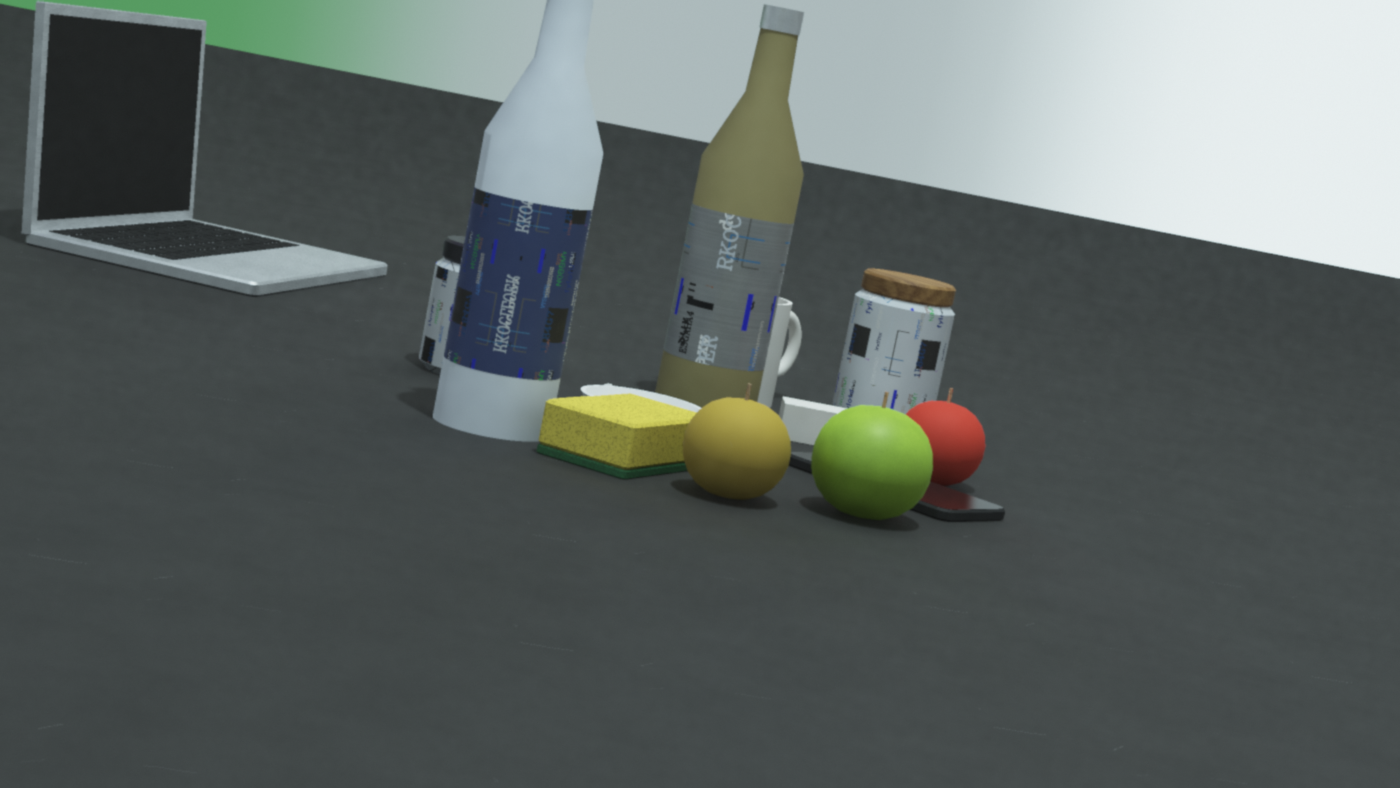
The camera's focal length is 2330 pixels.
straight-line distance the jar @ column 895, row 341 to the laptop @ column 141, row 158 (metres): 0.7
range to the laptop @ column 141, row 158 (metres): 2.1
the jar @ column 895, row 341 camera distance (metres): 1.7
